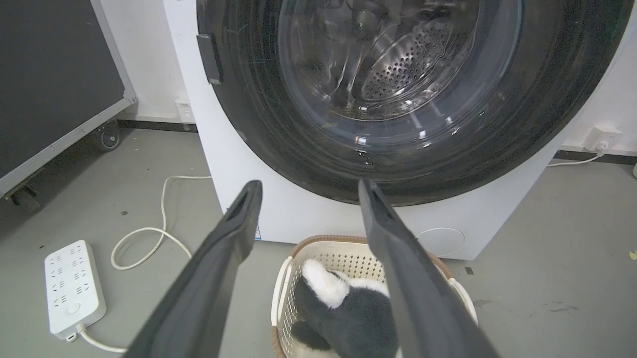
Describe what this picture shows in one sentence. Two dark gripper fingers reach toward a white front-loading washing machine, with a basket holding a black and white plush item in front of it and a white power strip on the grey floor to the left.
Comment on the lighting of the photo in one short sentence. The scene is evenly and fairly brightly lit, with some small reflections on the shiny metal.
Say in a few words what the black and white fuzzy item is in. In a cream basket with a brown rim.
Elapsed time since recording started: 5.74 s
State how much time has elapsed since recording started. 5.74 seconds have elapsed since recording started.
The surface at <464, 155> vs the point at pixel <50, 74>, which is nearer the lens? The surface at <464, 155> is the nearer one.
